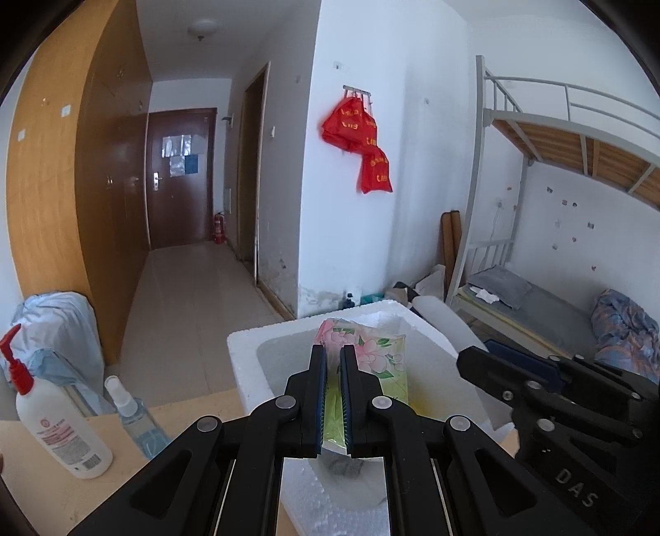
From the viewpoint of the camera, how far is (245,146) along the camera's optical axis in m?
2.21

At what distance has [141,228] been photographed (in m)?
2.48

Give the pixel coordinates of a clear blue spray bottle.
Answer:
(132, 417)

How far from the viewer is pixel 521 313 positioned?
1132mm

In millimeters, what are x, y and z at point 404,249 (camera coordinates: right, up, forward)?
(571, 296, 1928)

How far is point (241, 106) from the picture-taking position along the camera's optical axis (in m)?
2.19

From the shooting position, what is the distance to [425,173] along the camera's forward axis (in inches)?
67.97

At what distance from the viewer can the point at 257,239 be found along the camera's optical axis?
6.838 feet

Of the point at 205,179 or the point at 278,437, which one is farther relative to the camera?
the point at 205,179

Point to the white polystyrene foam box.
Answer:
(248, 351)

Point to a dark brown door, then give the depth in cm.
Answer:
(182,177), 288.9 cm

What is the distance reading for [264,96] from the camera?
61.36 inches

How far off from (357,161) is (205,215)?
2.80m

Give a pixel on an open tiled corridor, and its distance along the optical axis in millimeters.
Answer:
(194, 280), 2277 millimeters

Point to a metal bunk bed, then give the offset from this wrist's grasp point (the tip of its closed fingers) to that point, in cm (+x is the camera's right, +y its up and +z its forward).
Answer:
[543, 311], offset (131.3, -11.5, 103.3)

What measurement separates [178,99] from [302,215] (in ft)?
10.25

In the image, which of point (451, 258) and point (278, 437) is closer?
point (278, 437)

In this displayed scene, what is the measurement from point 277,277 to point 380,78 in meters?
1.58

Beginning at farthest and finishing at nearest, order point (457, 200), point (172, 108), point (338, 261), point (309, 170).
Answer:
point (172, 108)
point (457, 200)
point (338, 261)
point (309, 170)

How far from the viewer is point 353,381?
9.1 centimetres

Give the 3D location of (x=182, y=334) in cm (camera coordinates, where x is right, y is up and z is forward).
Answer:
(-103.7, -32.8, 152.6)

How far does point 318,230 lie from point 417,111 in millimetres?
1177
